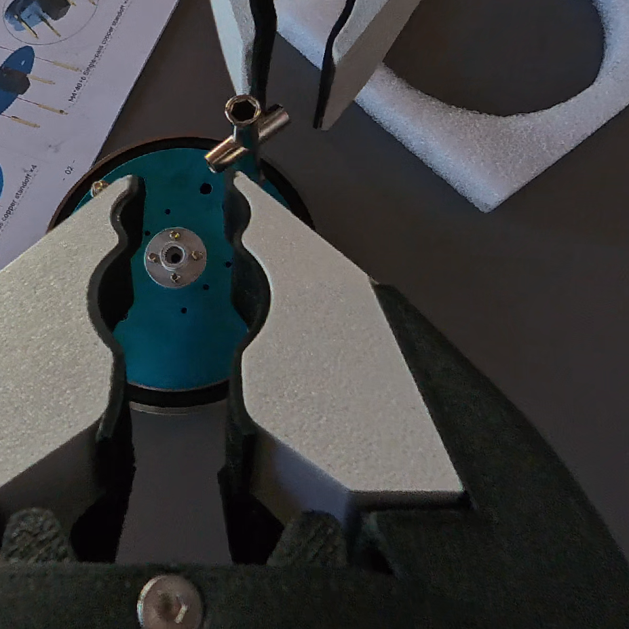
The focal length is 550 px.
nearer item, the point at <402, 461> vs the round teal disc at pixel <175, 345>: point at <402, 461>
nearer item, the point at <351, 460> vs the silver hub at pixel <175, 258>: point at <351, 460>
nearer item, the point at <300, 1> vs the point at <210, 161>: point at <210, 161>
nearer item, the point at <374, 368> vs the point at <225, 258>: point at <374, 368>
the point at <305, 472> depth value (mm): 71
